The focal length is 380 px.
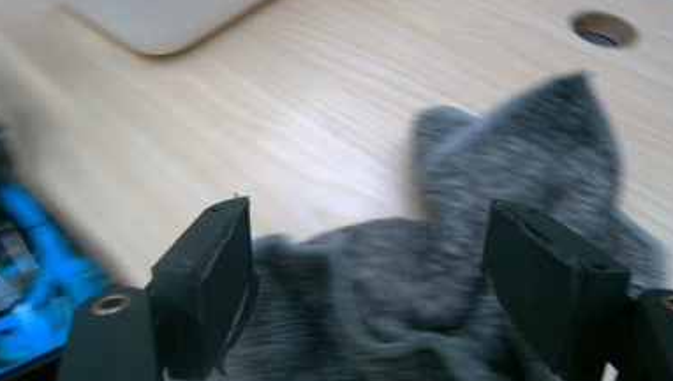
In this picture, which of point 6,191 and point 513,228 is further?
point 6,191

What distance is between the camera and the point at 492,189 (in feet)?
0.61

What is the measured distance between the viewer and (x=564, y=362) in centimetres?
7.1

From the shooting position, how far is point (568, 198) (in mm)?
190

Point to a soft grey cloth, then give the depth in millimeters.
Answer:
(453, 277), 172 millimeters

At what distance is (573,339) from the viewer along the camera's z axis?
0.228ft

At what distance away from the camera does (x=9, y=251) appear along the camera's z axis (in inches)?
6.74

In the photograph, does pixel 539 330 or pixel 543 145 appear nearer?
pixel 539 330

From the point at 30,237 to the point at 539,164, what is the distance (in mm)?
249

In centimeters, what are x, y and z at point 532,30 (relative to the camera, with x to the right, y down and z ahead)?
(15.4, -12.5, 30.1)

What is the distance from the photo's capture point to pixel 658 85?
265mm

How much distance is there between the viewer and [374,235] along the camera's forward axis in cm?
19.4

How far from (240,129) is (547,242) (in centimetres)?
20.5

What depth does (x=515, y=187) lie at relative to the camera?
18.8 centimetres

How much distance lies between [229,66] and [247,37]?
35 mm

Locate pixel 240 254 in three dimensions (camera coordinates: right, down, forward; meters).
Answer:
(-0.023, 0.015, 0.091)

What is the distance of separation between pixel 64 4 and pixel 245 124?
0.23 meters

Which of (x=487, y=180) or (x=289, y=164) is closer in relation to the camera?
(x=487, y=180)
